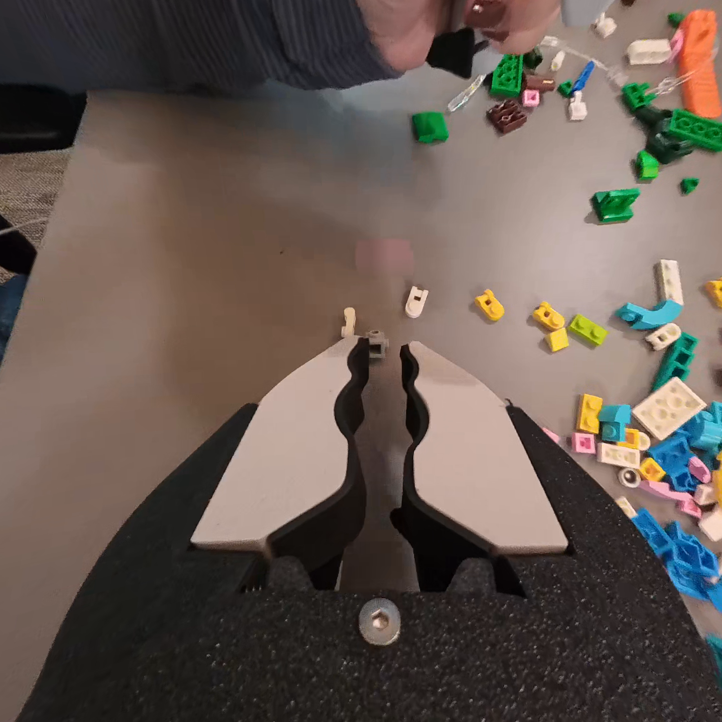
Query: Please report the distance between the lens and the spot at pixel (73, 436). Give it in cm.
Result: roughly 15.9cm
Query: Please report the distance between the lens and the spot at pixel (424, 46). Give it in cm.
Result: roughly 14.8cm
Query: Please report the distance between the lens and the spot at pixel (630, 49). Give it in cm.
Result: roughly 20.8cm
